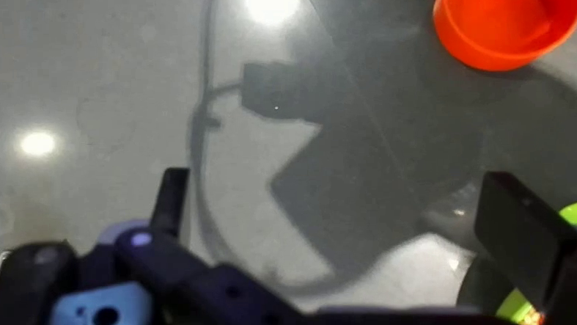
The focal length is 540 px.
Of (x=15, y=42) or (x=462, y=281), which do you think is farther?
(x=15, y=42)

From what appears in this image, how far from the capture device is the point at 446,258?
375 mm

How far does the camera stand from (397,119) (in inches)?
14.65

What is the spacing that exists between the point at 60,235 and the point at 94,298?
0.374 m

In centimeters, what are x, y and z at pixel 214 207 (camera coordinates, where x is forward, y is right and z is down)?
(41.0, -5.7, 3.4)

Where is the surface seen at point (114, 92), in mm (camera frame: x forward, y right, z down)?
(420, -140, -56)

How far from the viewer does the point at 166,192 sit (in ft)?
0.444

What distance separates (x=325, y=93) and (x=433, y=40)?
0.259 feet

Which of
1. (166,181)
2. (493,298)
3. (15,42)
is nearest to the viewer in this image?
(166,181)

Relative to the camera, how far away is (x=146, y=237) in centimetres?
11.3

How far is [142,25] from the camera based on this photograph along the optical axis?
40.8 cm

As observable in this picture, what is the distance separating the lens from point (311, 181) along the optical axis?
390mm

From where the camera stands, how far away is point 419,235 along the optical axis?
0.377 m

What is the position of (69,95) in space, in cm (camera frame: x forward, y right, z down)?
(43.0, -18.2, -5.6)

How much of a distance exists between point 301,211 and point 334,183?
3.2 centimetres

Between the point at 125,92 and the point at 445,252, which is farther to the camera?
the point at 125,92

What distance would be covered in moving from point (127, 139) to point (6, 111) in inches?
4.75

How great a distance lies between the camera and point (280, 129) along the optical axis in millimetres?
392

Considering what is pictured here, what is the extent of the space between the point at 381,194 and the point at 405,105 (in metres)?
0.063

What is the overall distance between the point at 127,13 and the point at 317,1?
0.495 ft

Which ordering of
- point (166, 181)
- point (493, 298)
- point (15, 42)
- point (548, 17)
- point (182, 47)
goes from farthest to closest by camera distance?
point (15, 42) > point (182, 47) > point (493, 298) > point (548, 17) > point (166, 181)

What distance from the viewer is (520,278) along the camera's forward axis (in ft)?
0.476

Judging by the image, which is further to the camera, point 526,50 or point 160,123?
point 160,123
